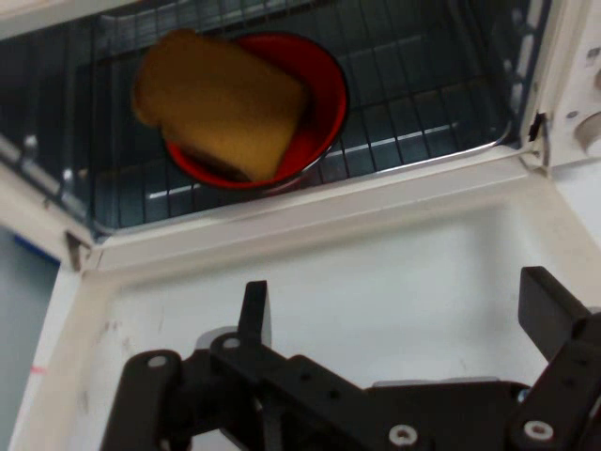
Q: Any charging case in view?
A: Nope.
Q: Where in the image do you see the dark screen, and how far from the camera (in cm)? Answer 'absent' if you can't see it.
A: absent
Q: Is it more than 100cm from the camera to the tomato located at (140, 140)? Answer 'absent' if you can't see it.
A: absent
Q: camera to the red bowl located at (315, 114) distance pls
A rough figure will do. Tell me briefly. Answer 'absent' if you can't see it.
A: About 52cm from the camera.
Q: Quick one: depth of the surface at (101, 369)? A rough figure will do. Tell me briefly.
A: About 50cm.
